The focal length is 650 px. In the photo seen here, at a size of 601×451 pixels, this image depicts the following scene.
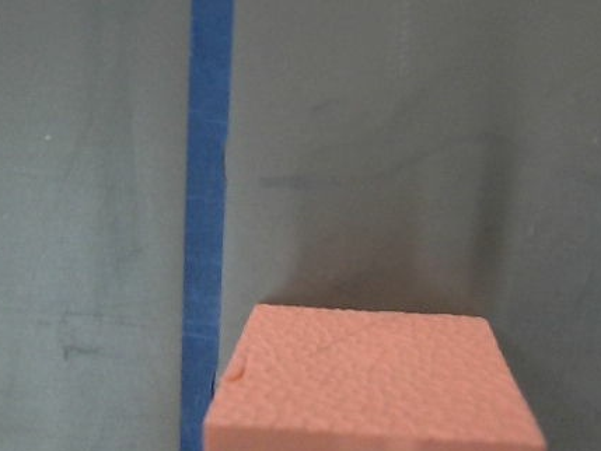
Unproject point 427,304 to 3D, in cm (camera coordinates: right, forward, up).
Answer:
(3.3, 16.4, -2.0)

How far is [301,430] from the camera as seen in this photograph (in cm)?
11.0

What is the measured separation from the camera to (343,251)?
163 millimetres

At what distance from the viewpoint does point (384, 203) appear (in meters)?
0.16

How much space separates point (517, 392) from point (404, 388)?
0.02 m

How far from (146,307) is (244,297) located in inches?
1.04

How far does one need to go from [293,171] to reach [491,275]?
5.6 centimetres

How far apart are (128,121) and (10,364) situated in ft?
0.25

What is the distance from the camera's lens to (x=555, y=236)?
0.16 meters

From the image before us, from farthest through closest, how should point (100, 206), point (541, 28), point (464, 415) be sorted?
point (100, 206), point (541, 28), point (464, 415)

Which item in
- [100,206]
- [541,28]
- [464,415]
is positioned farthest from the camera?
[100,206]

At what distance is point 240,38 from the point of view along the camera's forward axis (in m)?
0.15

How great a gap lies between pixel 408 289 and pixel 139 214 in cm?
7.1

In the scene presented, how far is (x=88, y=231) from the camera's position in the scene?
0.555 ft

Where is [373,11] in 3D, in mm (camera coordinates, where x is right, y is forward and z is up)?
(17, 149, 49)

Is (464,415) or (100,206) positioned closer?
(464,415)

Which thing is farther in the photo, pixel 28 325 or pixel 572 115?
pixel 28 325

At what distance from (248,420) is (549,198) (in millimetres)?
91

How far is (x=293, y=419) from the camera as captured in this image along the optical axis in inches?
4.43

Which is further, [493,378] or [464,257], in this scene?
[464,257]

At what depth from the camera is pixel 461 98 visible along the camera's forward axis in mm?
152

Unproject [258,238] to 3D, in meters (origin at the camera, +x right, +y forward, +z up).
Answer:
(-0.011, 0.165, -0.003)

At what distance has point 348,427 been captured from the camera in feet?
0.36
